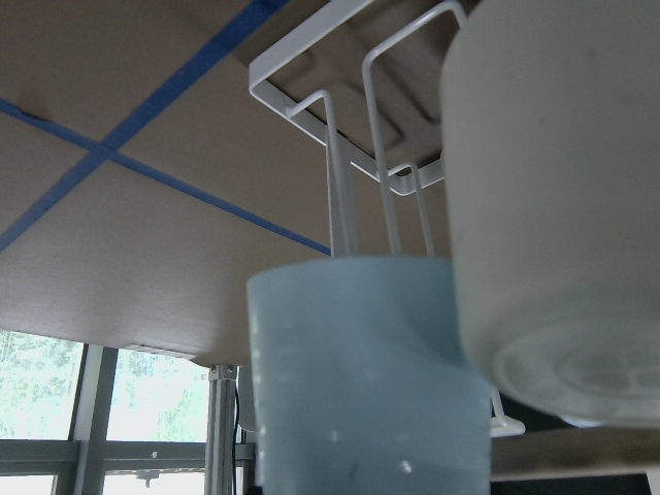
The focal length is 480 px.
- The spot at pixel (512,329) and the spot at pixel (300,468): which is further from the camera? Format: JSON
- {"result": "spot at pixel (300,468)"}
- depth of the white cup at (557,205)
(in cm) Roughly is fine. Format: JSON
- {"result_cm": 8}
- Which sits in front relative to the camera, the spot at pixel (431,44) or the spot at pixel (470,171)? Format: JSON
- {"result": "spot at pixel (470,171)"}
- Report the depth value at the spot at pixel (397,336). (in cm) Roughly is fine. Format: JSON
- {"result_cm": 10}
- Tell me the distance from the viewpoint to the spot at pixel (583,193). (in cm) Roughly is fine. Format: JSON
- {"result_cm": 8}
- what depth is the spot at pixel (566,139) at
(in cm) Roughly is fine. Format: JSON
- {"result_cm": 8}
